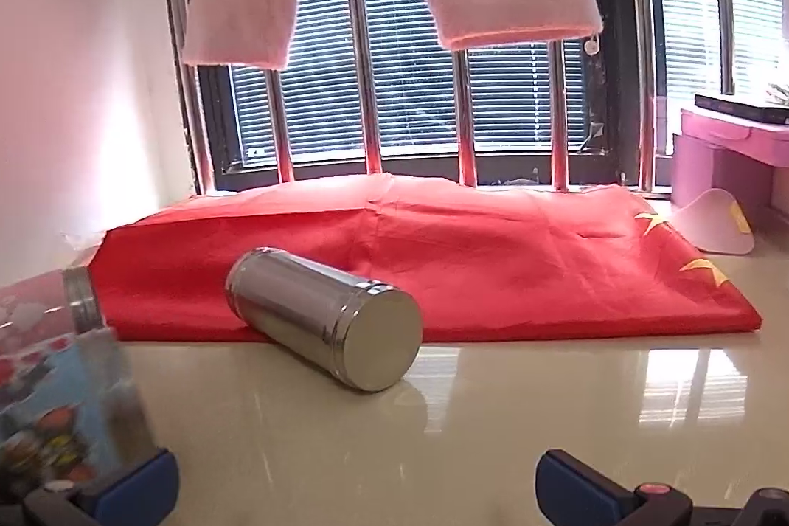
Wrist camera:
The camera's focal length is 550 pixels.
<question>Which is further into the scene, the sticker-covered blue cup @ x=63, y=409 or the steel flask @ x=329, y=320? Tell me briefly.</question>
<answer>The steel flask sits farther back.</answer>
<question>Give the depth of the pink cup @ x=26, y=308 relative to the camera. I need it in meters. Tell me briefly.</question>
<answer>Maybe 0.337m.</answer>
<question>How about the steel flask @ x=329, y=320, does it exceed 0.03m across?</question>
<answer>yes</answer>
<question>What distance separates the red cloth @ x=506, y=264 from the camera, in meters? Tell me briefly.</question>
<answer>0.472m.</answer>
